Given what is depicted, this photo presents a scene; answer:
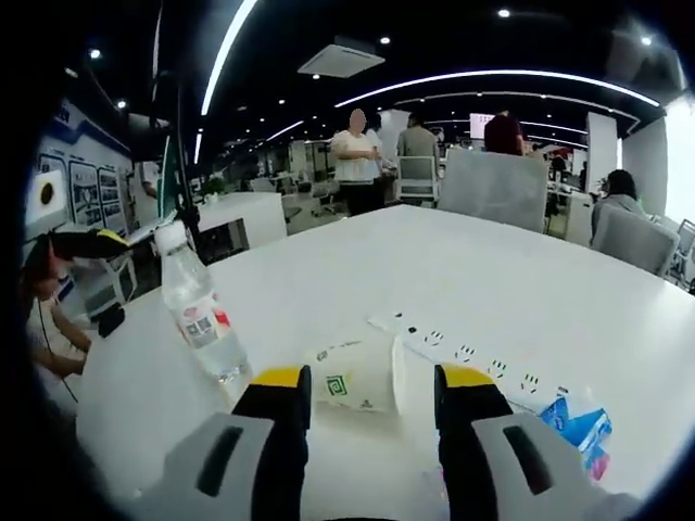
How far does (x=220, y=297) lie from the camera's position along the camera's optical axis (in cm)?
37.7

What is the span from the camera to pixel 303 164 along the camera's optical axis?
4.85m

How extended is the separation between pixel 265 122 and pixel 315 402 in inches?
226.13

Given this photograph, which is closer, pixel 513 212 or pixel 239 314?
pixel 239 314

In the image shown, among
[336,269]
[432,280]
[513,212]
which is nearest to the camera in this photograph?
[432,280]

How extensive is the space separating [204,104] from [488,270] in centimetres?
505.5

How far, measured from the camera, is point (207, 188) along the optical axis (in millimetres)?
2757

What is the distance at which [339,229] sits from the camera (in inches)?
27.71

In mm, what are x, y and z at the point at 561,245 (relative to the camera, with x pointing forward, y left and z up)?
(499, -574, 57)

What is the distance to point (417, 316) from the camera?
0.31 m

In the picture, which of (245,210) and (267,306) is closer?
(267,306)

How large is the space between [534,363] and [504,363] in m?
0.04

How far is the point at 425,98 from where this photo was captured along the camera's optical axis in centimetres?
449.3

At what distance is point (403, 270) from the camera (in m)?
0.43

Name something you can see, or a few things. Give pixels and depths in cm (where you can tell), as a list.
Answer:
- bottle [201, 315]: 16.3 cm
- white power strip [467, 353]: 23.5 cm
- blue packet [576, 423]
- cup [353, 377]: 15.8 cm

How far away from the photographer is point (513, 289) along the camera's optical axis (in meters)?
0.34

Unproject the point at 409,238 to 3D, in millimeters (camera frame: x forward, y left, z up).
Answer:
(592, -111, 70)

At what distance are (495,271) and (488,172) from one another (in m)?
0.62
